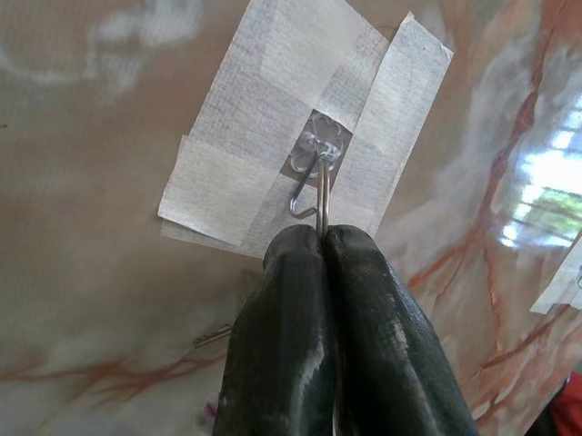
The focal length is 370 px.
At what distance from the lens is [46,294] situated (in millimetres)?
95

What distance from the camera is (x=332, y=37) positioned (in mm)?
107

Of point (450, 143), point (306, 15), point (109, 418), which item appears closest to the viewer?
point (306, 15)

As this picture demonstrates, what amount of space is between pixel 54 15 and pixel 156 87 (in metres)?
0.024

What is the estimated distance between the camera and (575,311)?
318 millimetres

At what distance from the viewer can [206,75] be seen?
0.311 feet

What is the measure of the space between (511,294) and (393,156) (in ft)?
0.566

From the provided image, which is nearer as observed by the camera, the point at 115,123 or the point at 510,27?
the point at 115,123

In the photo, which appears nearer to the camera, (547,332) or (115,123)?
(115,123)

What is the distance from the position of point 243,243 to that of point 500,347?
0.252 metres

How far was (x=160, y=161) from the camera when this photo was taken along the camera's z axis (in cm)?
9.7

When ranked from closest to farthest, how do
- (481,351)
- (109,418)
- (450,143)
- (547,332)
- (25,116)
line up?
(25,116)
(109,418)
(450,143)
(481,351)
(547,332)

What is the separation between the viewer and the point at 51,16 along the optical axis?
0.075 metres

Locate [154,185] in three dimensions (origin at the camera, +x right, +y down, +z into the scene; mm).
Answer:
(-37, -7, 98)

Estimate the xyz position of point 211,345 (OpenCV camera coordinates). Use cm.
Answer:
(-2.9, 4.7, 13.1)

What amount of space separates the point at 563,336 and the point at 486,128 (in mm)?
281

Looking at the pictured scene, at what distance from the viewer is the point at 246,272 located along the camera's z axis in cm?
12.5

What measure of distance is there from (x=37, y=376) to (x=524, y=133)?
0.691 ft

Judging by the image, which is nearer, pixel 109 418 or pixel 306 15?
pixel 306 15

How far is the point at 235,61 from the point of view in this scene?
3.82 inches

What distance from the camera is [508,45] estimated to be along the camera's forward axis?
0.143 m

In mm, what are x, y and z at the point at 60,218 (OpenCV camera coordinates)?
(-56, 1, 90)

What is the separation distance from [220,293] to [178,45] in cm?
7.6
